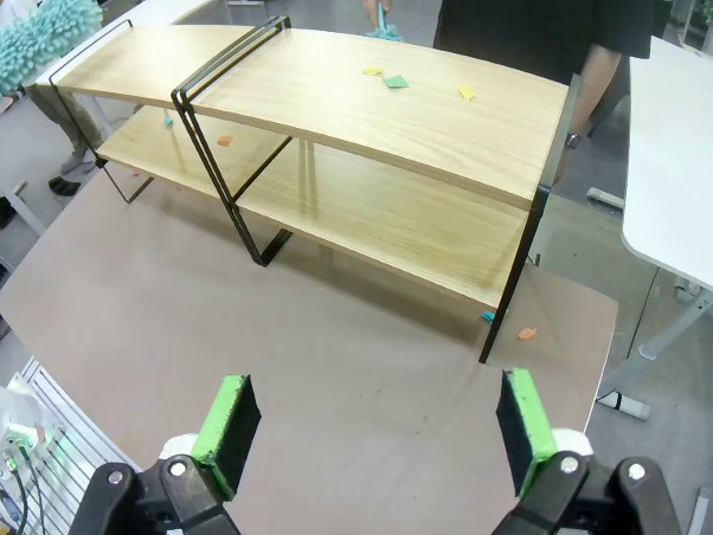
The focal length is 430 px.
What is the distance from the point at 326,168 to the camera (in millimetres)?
628

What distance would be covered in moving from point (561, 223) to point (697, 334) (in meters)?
0.803

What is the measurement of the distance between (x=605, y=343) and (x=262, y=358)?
1.777ft

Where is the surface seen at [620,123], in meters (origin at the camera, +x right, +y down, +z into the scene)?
(1.531, -0.849, 2.069)

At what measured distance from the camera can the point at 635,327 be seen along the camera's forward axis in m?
1.442

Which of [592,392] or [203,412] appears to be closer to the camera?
[592,392]

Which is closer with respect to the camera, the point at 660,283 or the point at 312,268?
the point at 312,268

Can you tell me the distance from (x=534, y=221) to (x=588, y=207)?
1.731 meters

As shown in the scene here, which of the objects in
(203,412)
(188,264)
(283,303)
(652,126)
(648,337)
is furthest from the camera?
(648,337)

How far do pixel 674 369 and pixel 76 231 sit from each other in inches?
80.51

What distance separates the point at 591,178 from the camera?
1.873 metres

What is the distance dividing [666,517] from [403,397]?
1.778ft

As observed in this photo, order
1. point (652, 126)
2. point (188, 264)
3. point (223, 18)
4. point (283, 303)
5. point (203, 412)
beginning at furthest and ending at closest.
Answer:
point (223, 18)
point (652, 126)
point (188, 264)
point (283, 303)
point (203, 412)

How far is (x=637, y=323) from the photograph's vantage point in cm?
144.7

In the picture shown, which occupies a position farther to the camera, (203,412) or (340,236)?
(203,412)

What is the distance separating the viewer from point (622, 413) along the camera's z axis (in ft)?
4.246

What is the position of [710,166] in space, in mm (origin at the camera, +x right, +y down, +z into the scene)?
(876, -258, 782)

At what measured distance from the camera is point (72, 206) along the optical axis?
0.903m

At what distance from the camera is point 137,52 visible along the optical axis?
583 mm

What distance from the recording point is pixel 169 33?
23.68 inches

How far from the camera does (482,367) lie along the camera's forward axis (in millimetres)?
597

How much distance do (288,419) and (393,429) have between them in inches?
5.97

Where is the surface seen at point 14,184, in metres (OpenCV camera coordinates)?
(-2.519, -0.630, 2.396)
